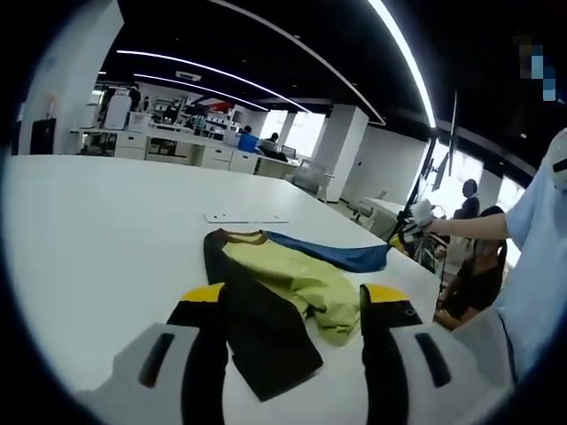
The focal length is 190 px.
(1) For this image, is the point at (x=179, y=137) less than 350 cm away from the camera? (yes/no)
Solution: Yes
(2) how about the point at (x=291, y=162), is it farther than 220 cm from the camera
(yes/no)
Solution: Yes
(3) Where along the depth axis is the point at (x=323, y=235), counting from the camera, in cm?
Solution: 65.6
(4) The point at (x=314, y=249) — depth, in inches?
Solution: 20.6
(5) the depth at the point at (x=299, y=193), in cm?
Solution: 114.7
